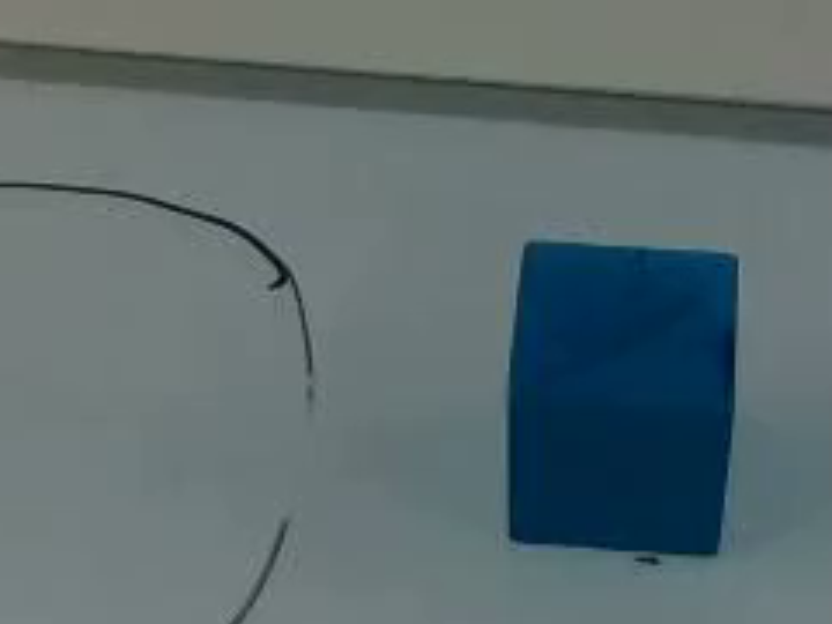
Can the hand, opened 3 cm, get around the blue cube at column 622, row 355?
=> no
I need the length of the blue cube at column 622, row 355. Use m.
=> about 0.068 m
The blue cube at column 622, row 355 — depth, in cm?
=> about 45.1 cm
